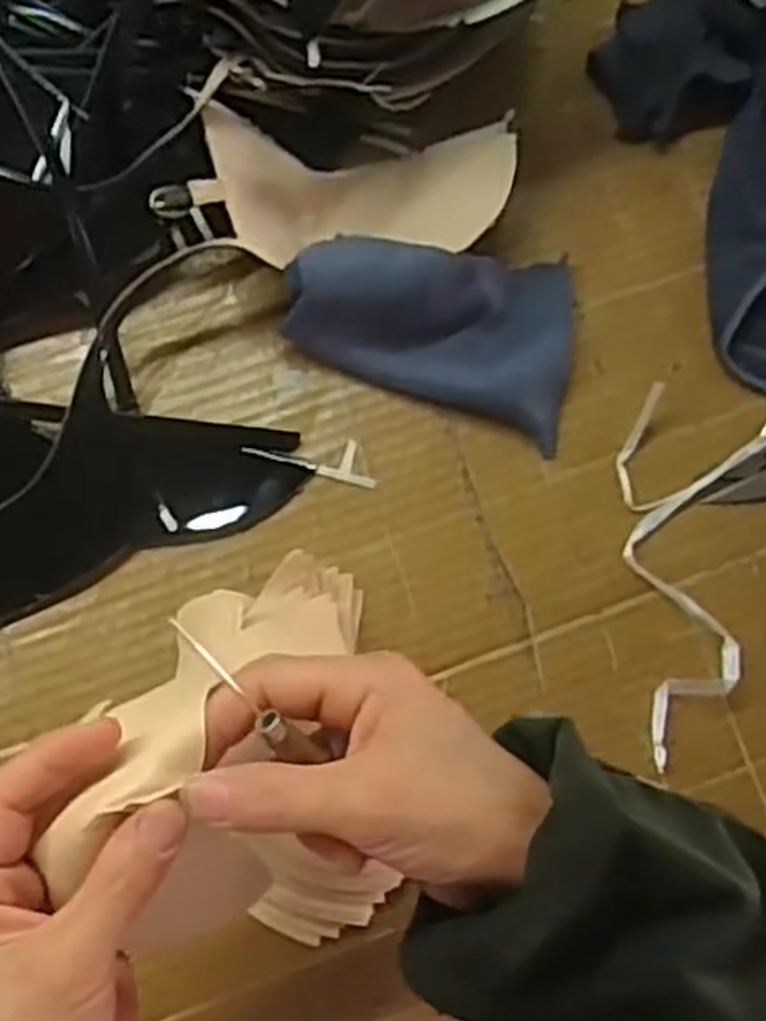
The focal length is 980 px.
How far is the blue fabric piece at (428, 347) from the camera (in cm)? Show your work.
Edges: (282, 325), (572, 361)
Physical size ≈ 14.0 cm
Size in pixels = sqrt((572 - 282)^2 + (361 - 325)^2) = 292 px
Distance from the camera = focal length * physical size / size in pixels = 980 * 14.0 / 292 = 47.0 cm
